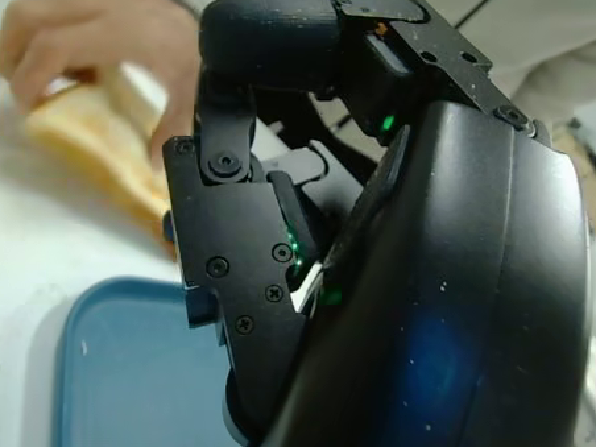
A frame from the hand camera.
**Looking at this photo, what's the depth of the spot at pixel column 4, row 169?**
21.9 cm.

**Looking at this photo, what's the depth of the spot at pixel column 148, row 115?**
26.4 cm.

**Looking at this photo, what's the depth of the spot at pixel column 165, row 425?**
20.6 cm.

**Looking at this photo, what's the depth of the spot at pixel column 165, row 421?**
20.7 cm.

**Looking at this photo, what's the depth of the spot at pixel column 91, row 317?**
20.8 cm.

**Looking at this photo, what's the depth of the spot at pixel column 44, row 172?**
23.6 cm.

